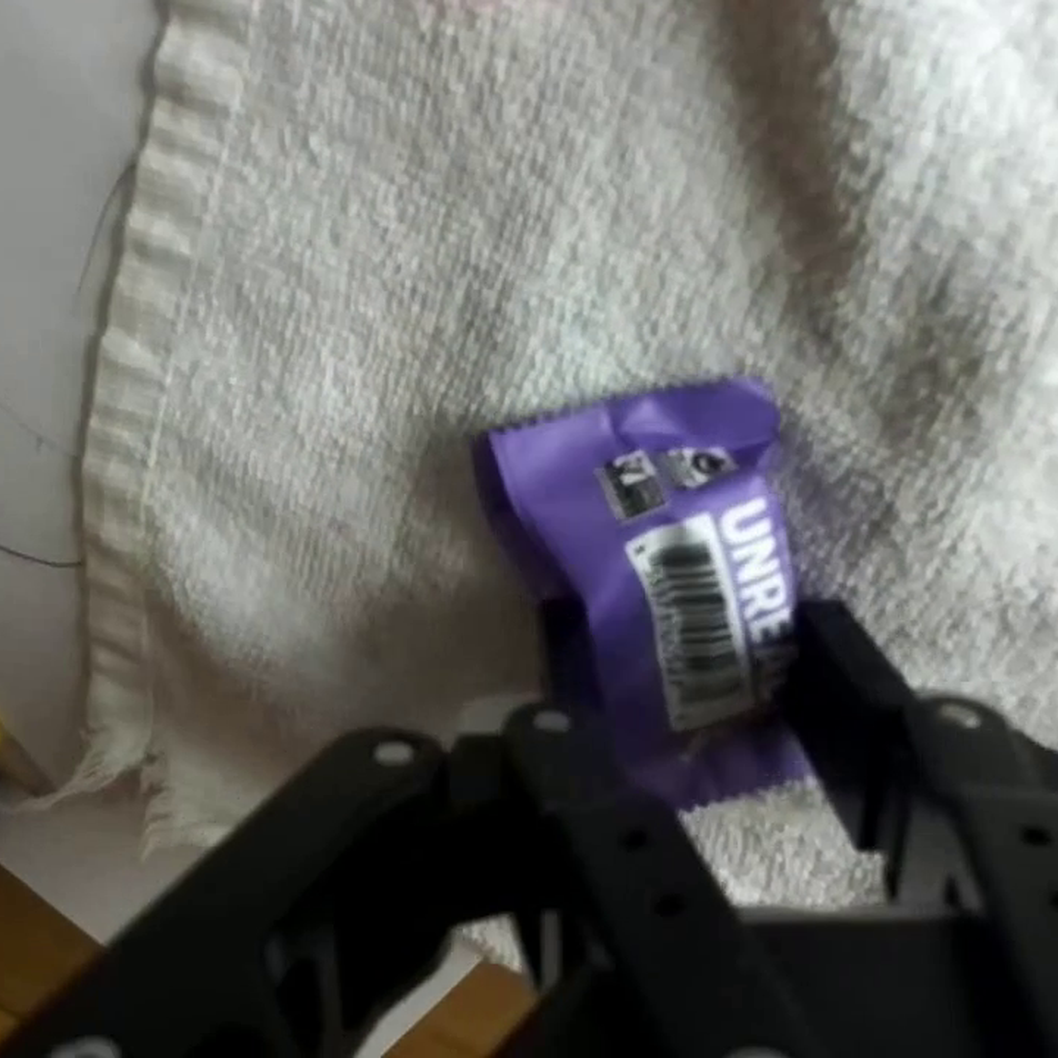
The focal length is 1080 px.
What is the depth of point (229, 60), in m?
0.171
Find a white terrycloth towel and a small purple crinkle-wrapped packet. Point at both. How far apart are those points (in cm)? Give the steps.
White terrycloth towel: at (1036, 222), depth ≈ 14.4 cm
Small purple crinkle-wrapped packet: at (632, 509), depth ≈ 15.2 cm
Difference in the image plane ≈ 6.5 cm
Depth difference = 15.2 - 14.4 = 0.8 cm
Total distance = √(difference in the image plane² + depth difference²) = √(6.5² + 0.8²) = 6.5 cm
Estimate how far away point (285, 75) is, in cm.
16.9
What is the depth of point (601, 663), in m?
0.149
